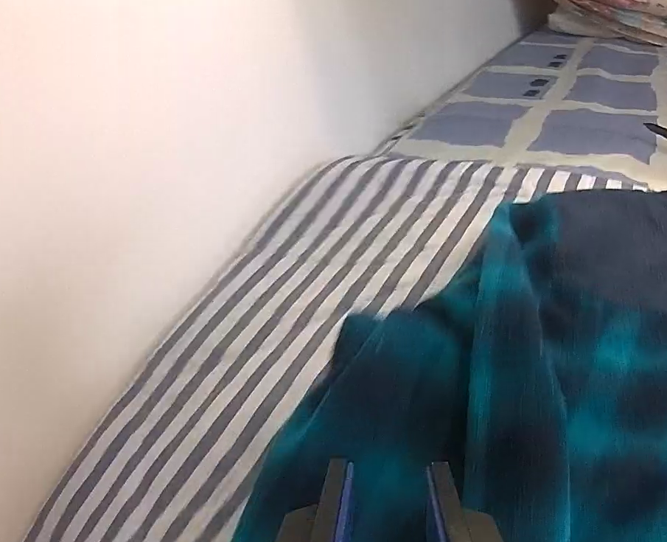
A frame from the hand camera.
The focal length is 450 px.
Input: Please report the distance between the lens and the sheet located at [599, 114].
Options: 0.751 metres | 0.422 metres | 1.337 metres
Output: 0.422 metres
Input: How far from the camera would you say the spot at [481, 246] is?
Options: 0.927 metres | 0.276 metres | 0.151 metres | 0.506 metres
Output: 0.276 metres
Input: i need the depth for the wall located at [46, 136]
Options: 0.505 metres | 0.065 metres | 0.129 metres | 0.255 metres
Output: 0.255 metres
Input: checking depth order, the spot at [220, 153] or the spot at [537, 87] nearer the camera?
Options: the spot at [537, 87] | the spot at [220, 153]
Output: the spot at [220, 153]
Input: Please tell me whether the spot at [198, 275] or the spot at [658, 517] is farther from the camera.
Options: the spot at [198, 275] | the spot at [658, 517]
Output: the spot at [198, 275]
Input: Give me the depth of the spot at [295, 231].
Options: 0.869 metres | 0.557 metres | 0.357 metres | 1.355 metres
Output: 0.357 metres
Input: What's the range from the camera to the spot at [213, 371]?
Options: 0.496 metres | 0.274 metres | 0.897 metres
Output: 0.274 metres
Input: The sheet located at [599, 114] and the wall located at [46, 136]: distance?
Options: 0.177 metres | 0.253 metres | 0.515 metres | 0.361 metres
Output: 0.515 metres
